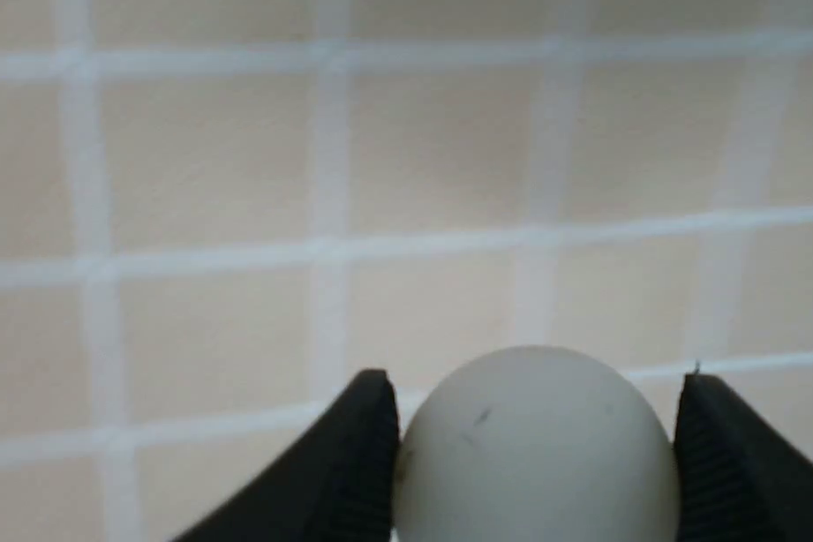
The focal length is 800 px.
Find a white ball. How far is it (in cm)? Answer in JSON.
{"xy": [537, 461], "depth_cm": 10.0}
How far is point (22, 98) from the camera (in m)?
0.154
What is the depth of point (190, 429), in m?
0.187
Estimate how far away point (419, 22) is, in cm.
15.9
